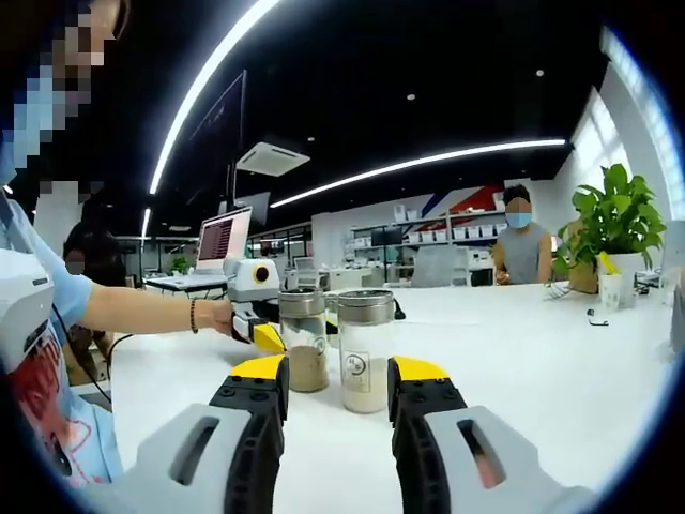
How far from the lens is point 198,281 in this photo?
23.54 inches

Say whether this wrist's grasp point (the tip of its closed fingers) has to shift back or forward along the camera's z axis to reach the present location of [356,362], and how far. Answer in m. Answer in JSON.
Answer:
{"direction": "forward", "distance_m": 0.060}

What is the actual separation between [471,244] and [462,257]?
2511 millimetres

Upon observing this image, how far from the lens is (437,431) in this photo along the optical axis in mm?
46

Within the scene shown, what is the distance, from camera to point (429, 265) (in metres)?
1.885

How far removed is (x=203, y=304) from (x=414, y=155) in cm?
406.6

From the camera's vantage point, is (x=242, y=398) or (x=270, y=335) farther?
(x=270, y=335)

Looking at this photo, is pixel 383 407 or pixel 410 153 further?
pixel 410 153

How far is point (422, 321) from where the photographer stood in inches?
20.16

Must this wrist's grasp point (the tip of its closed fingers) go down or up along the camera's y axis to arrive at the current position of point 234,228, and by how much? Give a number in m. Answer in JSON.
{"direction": "up", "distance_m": 0.156}

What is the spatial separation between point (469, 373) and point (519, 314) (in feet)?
1.097

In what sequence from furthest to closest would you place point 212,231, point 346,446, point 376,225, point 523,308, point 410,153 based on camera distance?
point 376,225 → point 410,153 → point 212,231 → point 523,308 → point 346,446

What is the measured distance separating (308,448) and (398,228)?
421.2 cm

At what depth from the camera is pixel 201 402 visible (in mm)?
184

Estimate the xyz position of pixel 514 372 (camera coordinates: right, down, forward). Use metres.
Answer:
(0.224, 0.149, 0.196)

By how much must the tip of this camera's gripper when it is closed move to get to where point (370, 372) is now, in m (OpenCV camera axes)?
(0.017, 0.050, 0.057)

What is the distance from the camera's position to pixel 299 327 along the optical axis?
23.1 cm

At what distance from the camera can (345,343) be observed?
0.644 feet

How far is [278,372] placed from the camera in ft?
0.296

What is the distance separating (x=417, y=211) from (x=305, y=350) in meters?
5.698

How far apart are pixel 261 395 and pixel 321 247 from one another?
5.668 meters

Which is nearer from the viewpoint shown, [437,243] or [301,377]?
[301,377]

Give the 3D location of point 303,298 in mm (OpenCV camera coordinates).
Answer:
(-38, 44, 232)

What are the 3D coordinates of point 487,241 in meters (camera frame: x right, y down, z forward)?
(3.209, -0.319, 4.158)

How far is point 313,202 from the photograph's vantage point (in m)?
5.613

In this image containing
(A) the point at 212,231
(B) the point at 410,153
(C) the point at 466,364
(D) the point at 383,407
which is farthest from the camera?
(B) the point at 410,153

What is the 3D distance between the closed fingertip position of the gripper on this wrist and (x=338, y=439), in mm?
107
